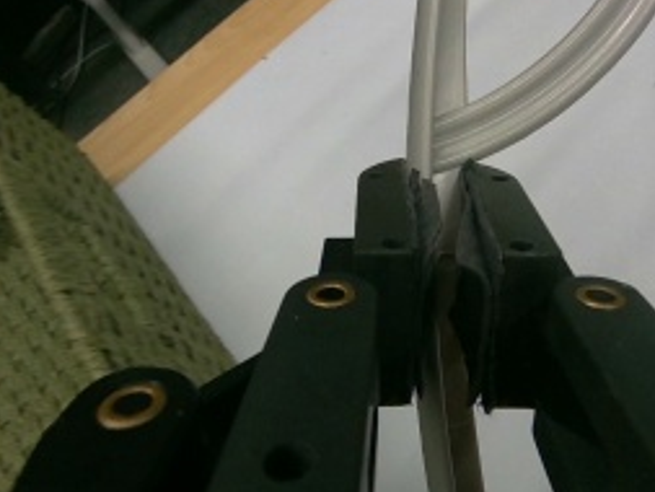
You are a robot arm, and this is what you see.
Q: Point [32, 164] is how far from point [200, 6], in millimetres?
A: 1516 mm
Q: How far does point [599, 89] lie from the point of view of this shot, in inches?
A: 11.4 in
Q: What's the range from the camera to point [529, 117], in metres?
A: 0.099 m
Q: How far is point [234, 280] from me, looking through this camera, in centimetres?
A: 32.5 cm
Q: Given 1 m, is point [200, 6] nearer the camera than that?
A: No
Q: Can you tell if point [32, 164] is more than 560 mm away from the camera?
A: No
